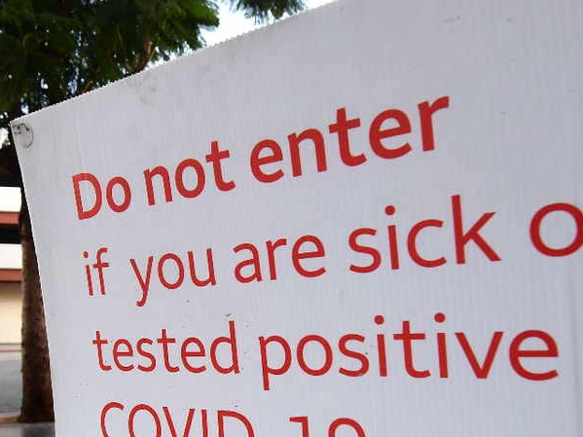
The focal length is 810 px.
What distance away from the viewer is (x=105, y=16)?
466 cm

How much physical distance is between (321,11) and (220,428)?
698 mm

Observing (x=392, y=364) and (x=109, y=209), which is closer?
(x=392, y=364)

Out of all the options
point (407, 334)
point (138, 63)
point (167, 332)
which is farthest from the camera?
point (138, 63)

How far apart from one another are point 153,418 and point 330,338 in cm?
40

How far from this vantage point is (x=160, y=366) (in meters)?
1.43

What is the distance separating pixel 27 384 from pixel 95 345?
5.29 metres

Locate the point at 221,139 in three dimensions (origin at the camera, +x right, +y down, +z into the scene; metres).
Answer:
(-0.12, -0.13, 1.36)

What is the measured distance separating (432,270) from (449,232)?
61 mm

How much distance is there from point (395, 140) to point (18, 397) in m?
9.38

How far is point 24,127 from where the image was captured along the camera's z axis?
1596 mm

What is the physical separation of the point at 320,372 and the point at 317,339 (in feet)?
0.17

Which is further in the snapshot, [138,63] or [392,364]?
[138,63]

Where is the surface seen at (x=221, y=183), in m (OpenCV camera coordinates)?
(-0.12, -0.06, 1.36)

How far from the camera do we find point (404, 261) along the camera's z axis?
1200mm

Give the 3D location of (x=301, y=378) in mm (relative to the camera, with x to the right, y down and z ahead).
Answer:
(15, 252, 1280)

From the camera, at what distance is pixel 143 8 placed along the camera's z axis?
4623 mm

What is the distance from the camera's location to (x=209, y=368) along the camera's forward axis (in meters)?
1.37

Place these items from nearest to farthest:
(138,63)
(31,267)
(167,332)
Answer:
(167,332)
(138,63)
(31,267)

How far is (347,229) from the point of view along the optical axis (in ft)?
4.08

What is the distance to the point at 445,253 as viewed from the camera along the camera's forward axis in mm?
1169

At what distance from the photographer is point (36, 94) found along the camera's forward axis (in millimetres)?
5134
